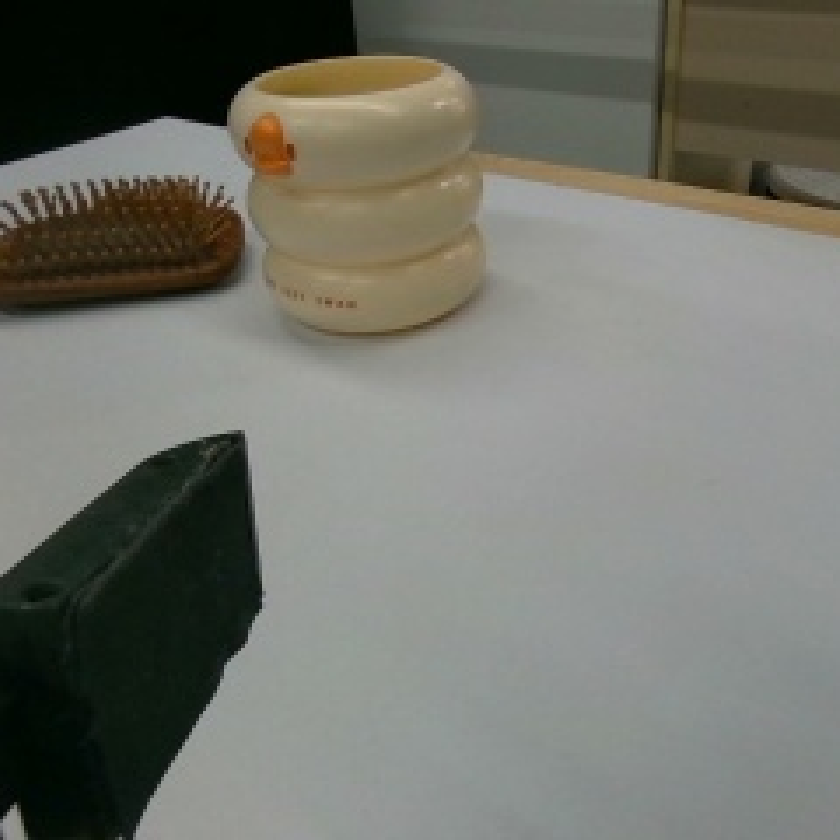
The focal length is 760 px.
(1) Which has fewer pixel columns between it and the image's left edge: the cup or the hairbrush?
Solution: the hairbrush
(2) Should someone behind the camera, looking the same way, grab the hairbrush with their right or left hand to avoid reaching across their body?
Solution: left
